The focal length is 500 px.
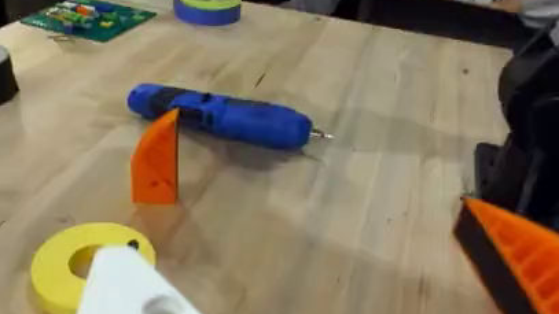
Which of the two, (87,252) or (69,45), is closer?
(87,252)

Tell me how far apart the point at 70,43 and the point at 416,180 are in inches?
21.23

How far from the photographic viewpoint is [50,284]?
0.33 metres

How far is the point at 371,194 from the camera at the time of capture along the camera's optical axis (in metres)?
0.50

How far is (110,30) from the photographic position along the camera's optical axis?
0.79 metres

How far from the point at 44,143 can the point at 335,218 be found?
1.012 ft

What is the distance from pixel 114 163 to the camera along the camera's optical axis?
489 mm

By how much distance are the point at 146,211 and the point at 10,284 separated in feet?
0.42

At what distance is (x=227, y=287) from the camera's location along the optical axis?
1.222ft

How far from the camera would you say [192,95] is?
55.2 cm

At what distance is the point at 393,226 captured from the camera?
0.46 m

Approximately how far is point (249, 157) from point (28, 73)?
339 millimetres

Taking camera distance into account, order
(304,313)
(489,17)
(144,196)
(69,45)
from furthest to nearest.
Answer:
(489,17) > (69,45) > (144,196) > (304,313)

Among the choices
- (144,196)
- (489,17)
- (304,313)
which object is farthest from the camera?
(489,17)

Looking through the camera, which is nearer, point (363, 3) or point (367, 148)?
point (367, 148)

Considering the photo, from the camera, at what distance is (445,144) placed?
604 mm

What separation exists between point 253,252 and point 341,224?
91 millimetres

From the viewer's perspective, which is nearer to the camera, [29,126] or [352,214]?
[352,214]

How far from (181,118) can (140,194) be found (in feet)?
0.44

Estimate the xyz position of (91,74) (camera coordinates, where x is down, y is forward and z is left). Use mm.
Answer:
(-111, 657, 253)

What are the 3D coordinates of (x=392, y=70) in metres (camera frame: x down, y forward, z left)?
(-0.127, 0.776, -0.165)

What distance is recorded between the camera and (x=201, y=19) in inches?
33.99

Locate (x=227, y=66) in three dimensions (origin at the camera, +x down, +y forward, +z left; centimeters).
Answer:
(-13.0, 72.6, 7.6)
